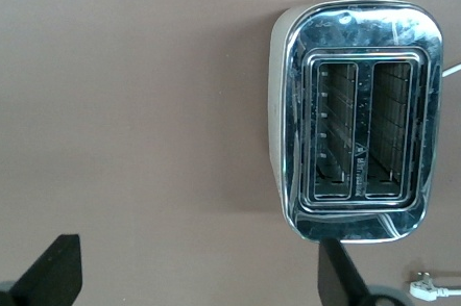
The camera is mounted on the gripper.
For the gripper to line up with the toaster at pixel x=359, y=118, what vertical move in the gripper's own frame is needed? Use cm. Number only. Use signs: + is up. +1.5
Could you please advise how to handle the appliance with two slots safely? Unplug it and let it cool first.
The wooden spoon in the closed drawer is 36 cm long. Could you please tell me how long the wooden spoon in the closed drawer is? The wooden spoon is 36 cm long.
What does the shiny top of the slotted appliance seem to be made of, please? Polished metal
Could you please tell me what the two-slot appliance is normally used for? It is normally used for toasting slices of bread.
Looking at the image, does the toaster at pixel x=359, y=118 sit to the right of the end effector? yes
